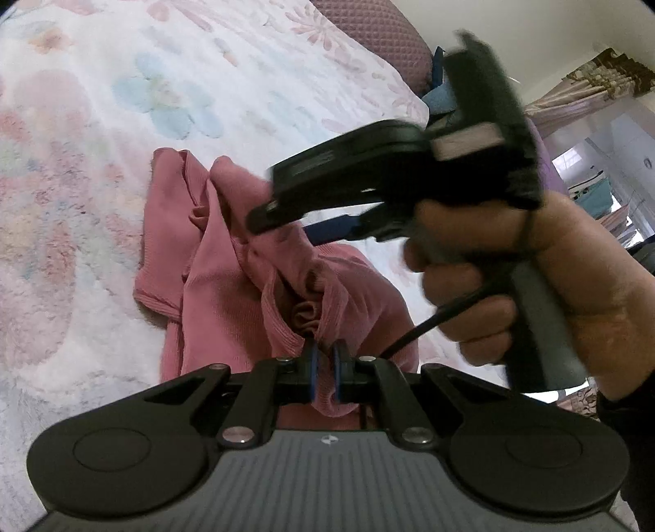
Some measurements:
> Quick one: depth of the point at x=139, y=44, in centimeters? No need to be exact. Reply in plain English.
From where the picture was taken, the point at x=139, y=44 is about 29 cm away.
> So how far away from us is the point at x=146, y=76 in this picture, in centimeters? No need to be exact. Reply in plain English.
In this image, the depth of the point at x=146, y=76 is roughly 27 cm.
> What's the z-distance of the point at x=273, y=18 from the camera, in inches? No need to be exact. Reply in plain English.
Relative to the camera, the point at x=273, y=18 sits at a depth of 38 in.
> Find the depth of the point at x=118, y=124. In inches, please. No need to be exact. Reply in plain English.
The point at x=118, y=124 has a depth from the camera of 8 in.
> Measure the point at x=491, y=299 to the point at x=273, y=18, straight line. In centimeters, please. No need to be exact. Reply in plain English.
The estimated distance from the point at x=273, y=18 to the point at x=491, y=299 is 141 cm.
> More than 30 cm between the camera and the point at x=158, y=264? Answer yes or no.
No
